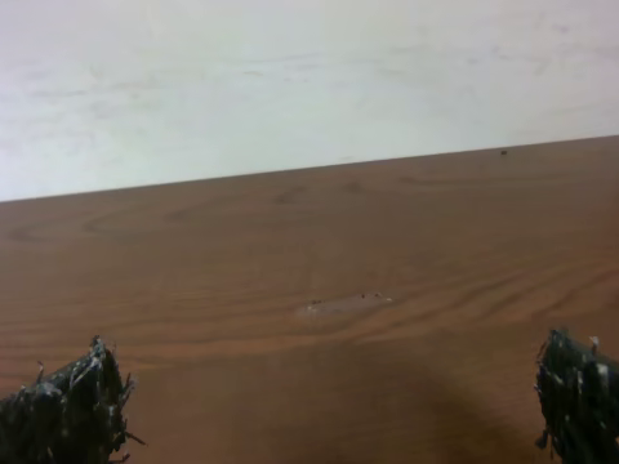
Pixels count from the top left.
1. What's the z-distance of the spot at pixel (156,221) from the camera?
20.2 in, roughly.
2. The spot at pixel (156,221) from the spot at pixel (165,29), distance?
Roughly 9.1 in.
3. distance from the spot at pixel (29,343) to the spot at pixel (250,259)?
Looks like 7.9 in.
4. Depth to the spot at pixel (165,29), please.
Approximately 19.8 in.
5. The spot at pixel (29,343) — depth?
About 13.8 in.
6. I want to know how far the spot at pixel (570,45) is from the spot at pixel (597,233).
I'd say 11.7 in.
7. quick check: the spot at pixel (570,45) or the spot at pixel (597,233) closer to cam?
Looks like the spot at pixel (597,233).
